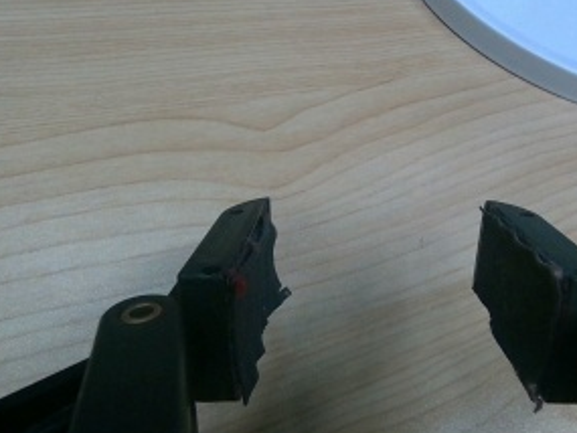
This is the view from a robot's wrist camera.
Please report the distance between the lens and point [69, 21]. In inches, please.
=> 7.0 in
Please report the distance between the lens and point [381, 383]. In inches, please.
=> 4.6 in
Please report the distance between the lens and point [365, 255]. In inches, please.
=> 5.3 in
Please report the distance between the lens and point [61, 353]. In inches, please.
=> 4.6 in
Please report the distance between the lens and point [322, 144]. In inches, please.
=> 6.2 in
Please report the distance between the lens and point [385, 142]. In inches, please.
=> 6.3 in
